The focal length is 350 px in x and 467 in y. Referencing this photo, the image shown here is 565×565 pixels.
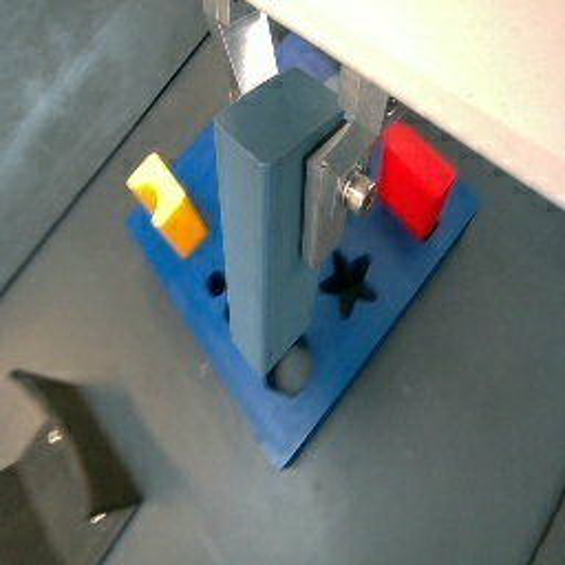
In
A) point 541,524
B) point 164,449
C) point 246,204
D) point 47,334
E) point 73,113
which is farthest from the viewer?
point 73,113

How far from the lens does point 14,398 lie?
1.194ft

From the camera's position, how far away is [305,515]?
0.29 meters

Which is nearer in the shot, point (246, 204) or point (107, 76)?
point (246, 204)

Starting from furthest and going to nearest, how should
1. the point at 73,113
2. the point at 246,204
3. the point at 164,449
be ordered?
the point at 73,113, the point at 164,449, the point at 246,204

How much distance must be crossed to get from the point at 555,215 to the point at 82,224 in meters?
0.49

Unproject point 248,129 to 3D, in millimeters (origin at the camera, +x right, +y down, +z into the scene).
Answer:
(-9, -37, 110)

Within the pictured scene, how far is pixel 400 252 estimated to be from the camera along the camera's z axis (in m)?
0.28

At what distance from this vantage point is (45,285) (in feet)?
1.29

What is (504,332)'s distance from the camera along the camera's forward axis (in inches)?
11.64

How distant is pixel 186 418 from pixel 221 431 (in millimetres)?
37

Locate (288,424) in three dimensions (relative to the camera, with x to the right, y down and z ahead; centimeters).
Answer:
(0.9, 8.1, 26.0)

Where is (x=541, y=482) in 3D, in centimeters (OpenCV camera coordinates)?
(20.5, 11.6, 26.4)

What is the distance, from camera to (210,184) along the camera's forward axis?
330mm

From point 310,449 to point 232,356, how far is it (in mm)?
93

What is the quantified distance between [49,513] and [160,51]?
40.0 centimetres

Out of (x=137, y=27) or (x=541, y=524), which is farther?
(x=137, y=27)

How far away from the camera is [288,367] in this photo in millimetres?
319

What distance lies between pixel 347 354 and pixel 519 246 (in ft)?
0.61

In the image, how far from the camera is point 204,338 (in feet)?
0.95

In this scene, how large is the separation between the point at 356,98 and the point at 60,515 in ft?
1.21

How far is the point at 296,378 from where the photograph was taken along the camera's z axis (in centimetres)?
31.5

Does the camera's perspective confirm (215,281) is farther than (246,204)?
Yes
